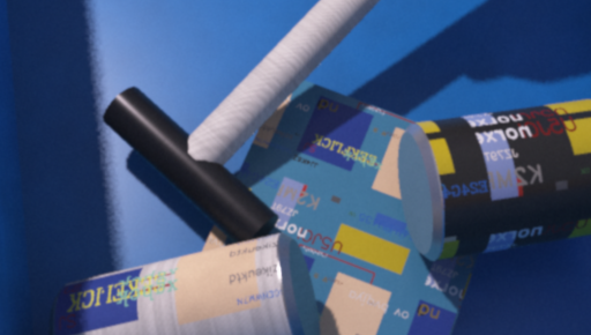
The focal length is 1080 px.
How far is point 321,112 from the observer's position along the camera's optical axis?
63.4 cm

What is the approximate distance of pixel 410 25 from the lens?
681 mm

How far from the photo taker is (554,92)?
666mm

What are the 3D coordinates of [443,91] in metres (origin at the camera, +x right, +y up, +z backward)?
(0.092, 0.047, -0.663)

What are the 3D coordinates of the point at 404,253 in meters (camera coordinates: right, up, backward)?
(0.061, -0.048, -0.601)

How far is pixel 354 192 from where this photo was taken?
0.615 meters

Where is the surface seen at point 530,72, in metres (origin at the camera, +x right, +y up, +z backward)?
(0.148, 0.060, -0.671)

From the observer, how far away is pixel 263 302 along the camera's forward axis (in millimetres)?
512

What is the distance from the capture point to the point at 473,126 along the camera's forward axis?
559 millimetres

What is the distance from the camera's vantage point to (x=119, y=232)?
619 millimetres

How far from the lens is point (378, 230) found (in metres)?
0.606

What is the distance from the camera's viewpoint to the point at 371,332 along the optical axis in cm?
58.3
